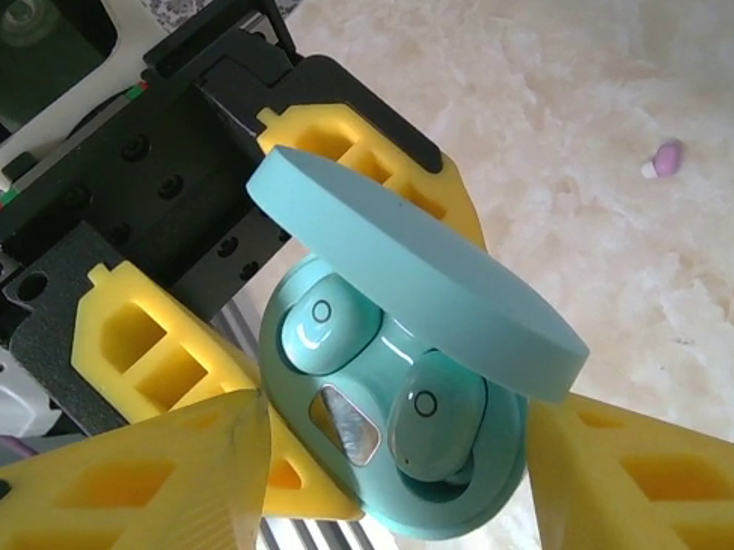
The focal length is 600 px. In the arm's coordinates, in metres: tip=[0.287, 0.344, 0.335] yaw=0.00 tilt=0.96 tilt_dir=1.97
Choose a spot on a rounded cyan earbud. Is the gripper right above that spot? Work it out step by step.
Rounded cyan earbud: pixel (326, 330)
Going straight down, the gripper lands at: (419, 420)
Gap right in the picture ≈ -0.017 m
Gap up in the picture ≈ 0.016 m
Picture right, in the arm's axes = (cos(yaw), sin(yaw)) = (cos(0.00), sin(0.00)) = (1.000, 0.000)
Picture up, in the arm's axes = (-sin(yaw), cos(yaw)) = (0.000, 1.000)
Move = gap right · picture right + gap up · picture up = -0.017 · (1.000, 0.000) + 0.016 · (0.000, 1.000) = (-0.017, 0.016) m
Target = tip + move = (0.287, 0.344) + (-0.017, 0.016) = (0.270, 0.360) m
Distance to move = √((-0.017)² + 0.016²) = 0.023 m
Lined up (within 0.02 m)? 0.023 ≥ 0.02, so no
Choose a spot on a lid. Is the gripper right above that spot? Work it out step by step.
Lid: pixel (430, 278)
Going straight down, the gripper lands at: (419, 420)
Gap right in the picture ≈ 0.017 m
Gap up in the picture ≈ 0.015 m
Picture right, in the arm's axes = (cos(yaw), sin(yaw)) = (cos(0.00), sin(0.00)) = (1.000, 0.000)
Picture up, in the arm's axes = (-sin(yaw), cos(yaw)) = (0.000, 1.000)
Move = gap right · picture right + gap up · picture up = 0.017 · (1.000, 0.000) + 0.015 · (0.000, 1.000) = (0.017, 0.015) m
Target = tip + move = (0.287, 0.344) + (0.017, 0.015) = (0.304, 0.359) m
Distance to move = √(0.017² + 0.015²) = 0.023 m
Lined up (within 0.02 m)? 0.023 ≥ 0.02, so no
